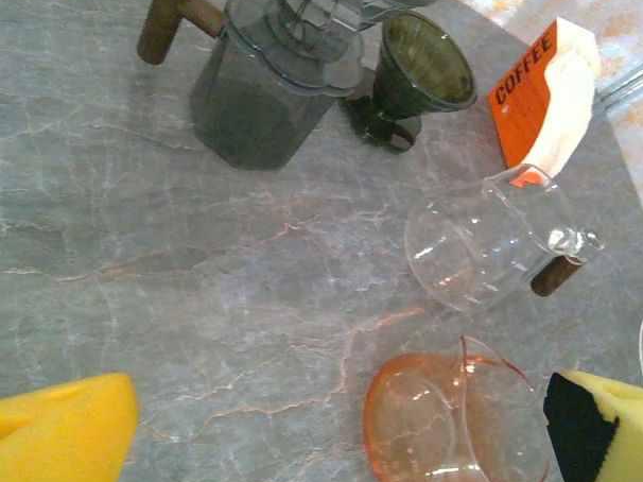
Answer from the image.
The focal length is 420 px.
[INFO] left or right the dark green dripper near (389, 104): right
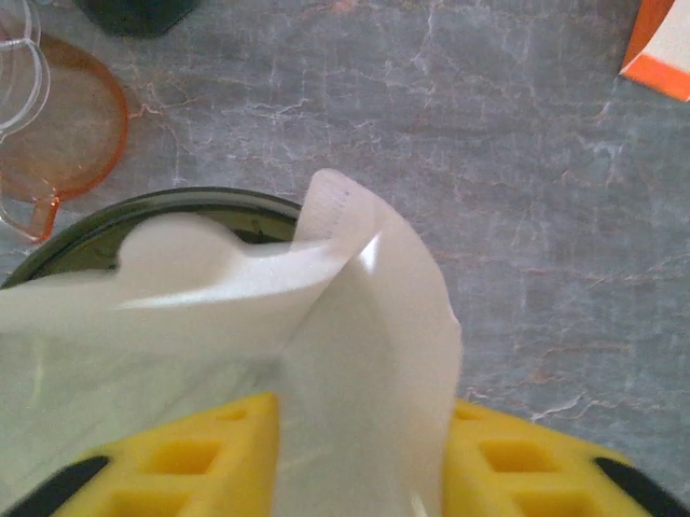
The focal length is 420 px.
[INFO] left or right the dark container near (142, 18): left
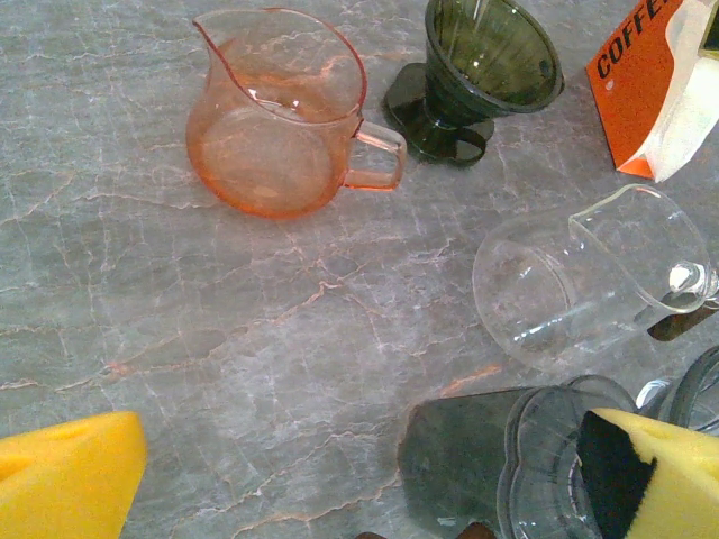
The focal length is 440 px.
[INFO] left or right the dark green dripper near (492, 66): right
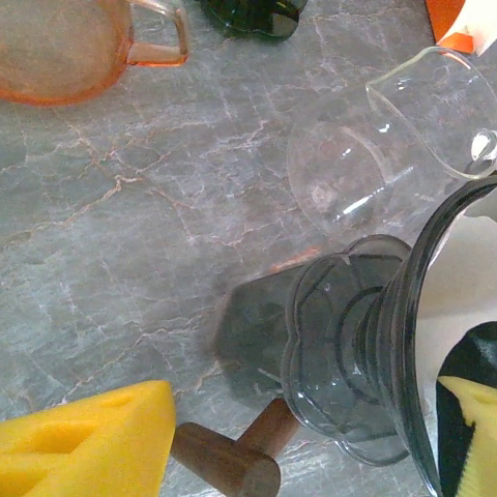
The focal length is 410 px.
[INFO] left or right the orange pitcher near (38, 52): left
